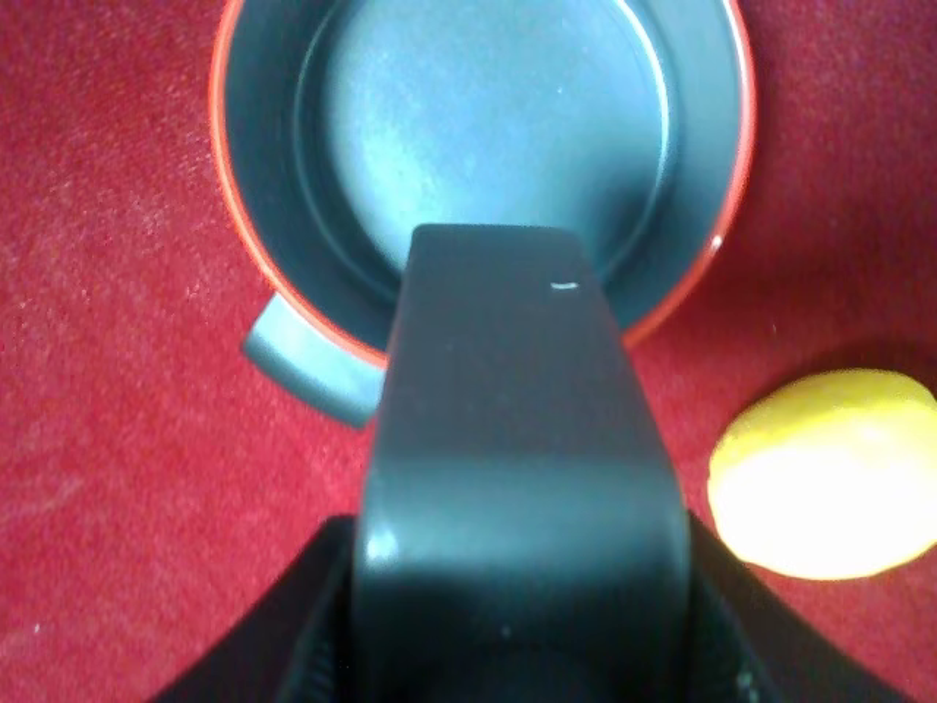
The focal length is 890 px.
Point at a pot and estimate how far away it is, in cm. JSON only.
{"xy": [709, 233], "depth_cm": 24.6}
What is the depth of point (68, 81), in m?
0.314
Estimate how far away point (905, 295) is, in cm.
31.7
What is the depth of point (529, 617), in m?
0.092
